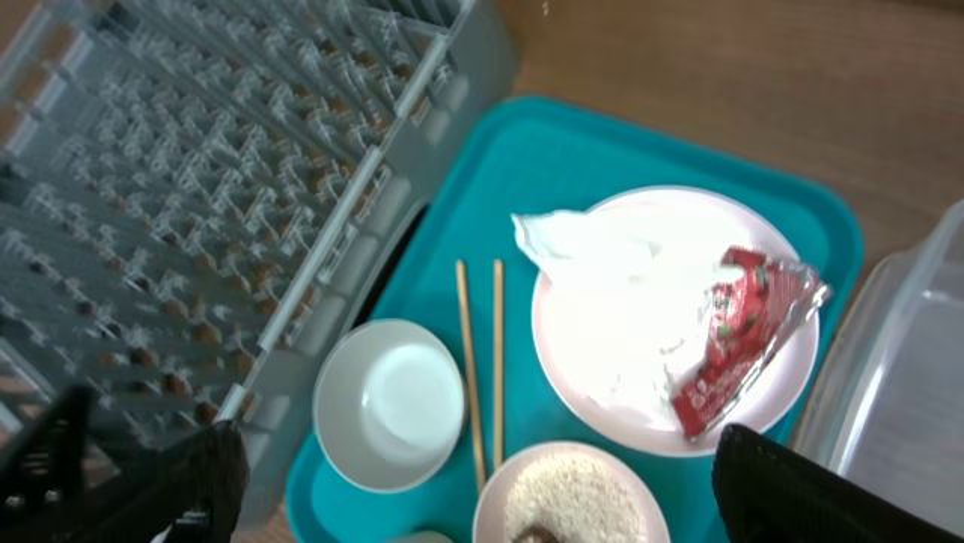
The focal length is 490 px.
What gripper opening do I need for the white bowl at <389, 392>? Around 11 centimetres, I'd say.
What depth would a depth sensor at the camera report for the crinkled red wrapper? The depth is 31 centimetres.
